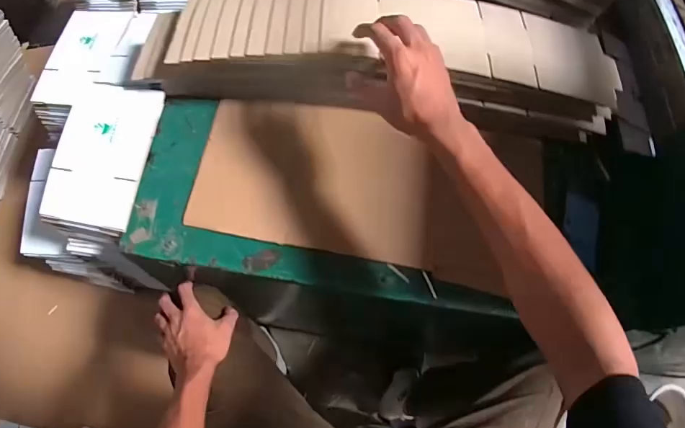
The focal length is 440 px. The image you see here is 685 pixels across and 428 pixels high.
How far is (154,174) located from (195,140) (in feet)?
0.26

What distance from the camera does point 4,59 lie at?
1115 millimetres

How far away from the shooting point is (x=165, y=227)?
0.57 meters

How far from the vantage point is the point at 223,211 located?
0.58m

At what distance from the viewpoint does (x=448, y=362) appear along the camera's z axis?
1.13 metres

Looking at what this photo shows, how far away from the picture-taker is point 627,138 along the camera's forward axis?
62.5 centimetres

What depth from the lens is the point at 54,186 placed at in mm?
546

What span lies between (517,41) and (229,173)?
0.45 meters

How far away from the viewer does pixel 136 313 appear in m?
1.04

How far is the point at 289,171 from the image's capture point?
2.004ft

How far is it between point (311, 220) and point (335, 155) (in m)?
0.10

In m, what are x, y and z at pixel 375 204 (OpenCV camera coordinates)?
(0.045, -0.012, 0.597)

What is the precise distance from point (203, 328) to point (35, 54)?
1390mm

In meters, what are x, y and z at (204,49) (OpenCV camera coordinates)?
(-0.177, -0.222, 0.537)

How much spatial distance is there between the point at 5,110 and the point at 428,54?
137.0 centimetres

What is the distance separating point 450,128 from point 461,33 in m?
0.23

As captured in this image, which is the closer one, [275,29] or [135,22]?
[275,29]

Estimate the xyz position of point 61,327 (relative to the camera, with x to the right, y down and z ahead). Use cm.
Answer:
(-74.5, 28.5, 97.2)

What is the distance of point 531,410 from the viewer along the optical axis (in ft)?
2.01
